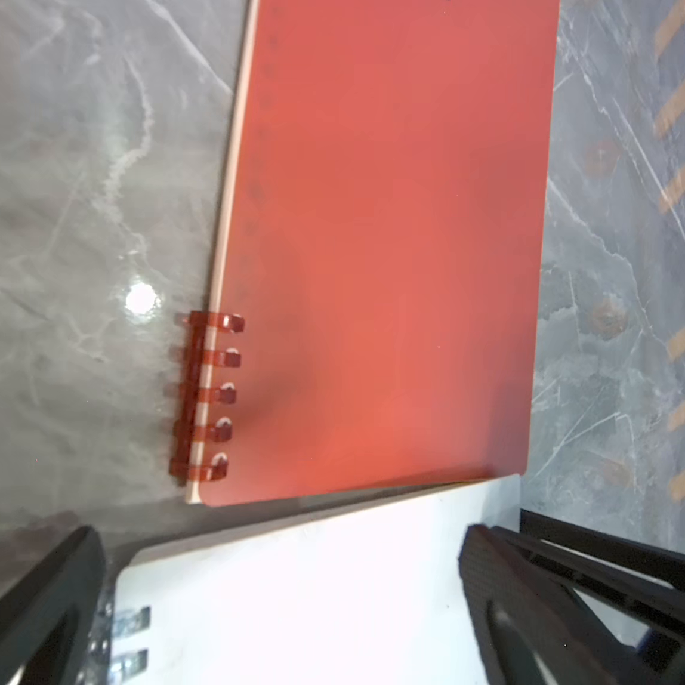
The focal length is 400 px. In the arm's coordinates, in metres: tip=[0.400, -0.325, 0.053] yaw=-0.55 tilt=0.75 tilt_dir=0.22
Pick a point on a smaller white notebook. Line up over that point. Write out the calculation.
Smaller white notebook: pixel (326, 596)
Going straight down, the gripper lands at: (229, 504)
Error right in the image ~ 0.036 m
Error up in the image ~ -0.038 m
Image right, in the arm's axes = (cos(yaw), sin(yaw)) = (cos(-0.55), sin(-0.55)) = (0.853, -0.523)
Image up, in the arm's axes = (-sin(yaw), cos(yaw)) = (0.523, 0.853)
Move = error right * image right + error up * image up = 0.036 * (0.853, -0.523) + (-0.038) * (0.523, 0.853) = (0.011, -0.051) m
Target = tip + move = (0.400, -0.325) + (0.011, -0.051) = (0.411, -0.376) m
Length of the move = sqrt(0.011**2 + (-0.051)**2) = 0.052 m
Already lined up (within 0.02 m)? 0.052 >= 0.02, so no
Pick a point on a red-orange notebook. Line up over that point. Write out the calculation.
Red-orange notebook: pixel (382, 221)
Going straight down, the gripper lands at: (229, 504)
Error right in the image ~ 0.065 m
Error up in the image ~ 0.089 m
Image right, in the arm's axes = (cos(yaw), sin(yaw)) = (cos(-0.55), sin(-0.55)) = (0.853, -0.523)
Image up, in the arm's axes = (-sin(yaw), cos(yaw)) = (0.523, 0.853)
Move = error right * image right + error up * image up = 0.065 * (0.853, -0.523) + 0.089 * (0.523, 0.853) = (0.102, 0.042) m
Target = tip + move = (0.400, -0.325) + (0.102, 0.042) = (0.502, -0.283) m
Length of the move = sqrt(0.102**2 + 0.042**2) = 0.110 m
Already lined up (within 0.02 m)? 0.110 >= 0.02, so no
